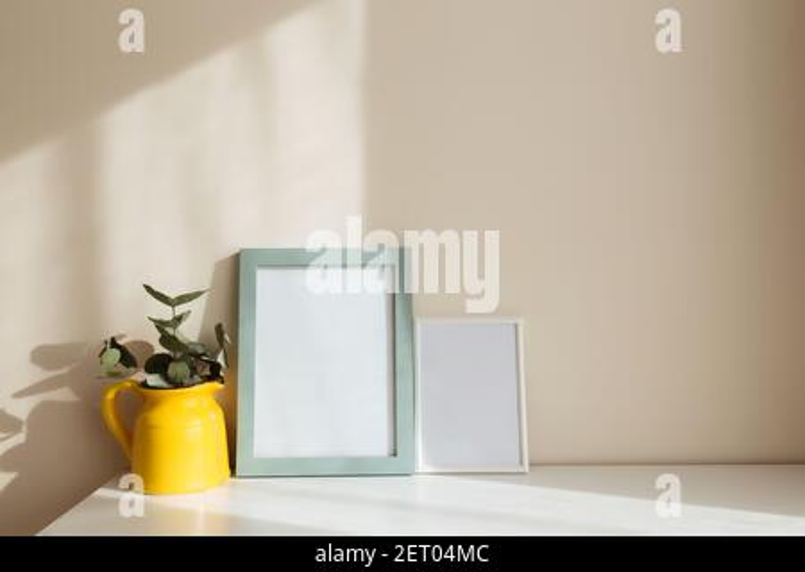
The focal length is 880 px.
<question>Distance of the white frame border seen at <519, 395> from the lens? In feet, please. A rough figure will do. Number only.</question>
<answer>4</answer>
<question>Please report the distance between the lens and the blank white insert seen at <322, 367>. In feet, please. A rough figure will do. Number only.</question>
<answer>4</answer>
<question>Distance of the small white picture frame seen at <471, 395> relative to the spot at <95, 215>? In feet, please. A rough figure will do. Number only.</question>
<answer>2</answer>
<question>Let me know the depth of the green frame border seen at <399, 369>. In feet, please. A rough figure will do. Number only.</question>
<answer>4</answer>
<question>Any idea how far the green frame border seen at <399, 369> is from the yellow ceramic pitcher seen at <172, 437>? In feet, please. A rough figure will do. Number only.</question>
<answer>1</answer>
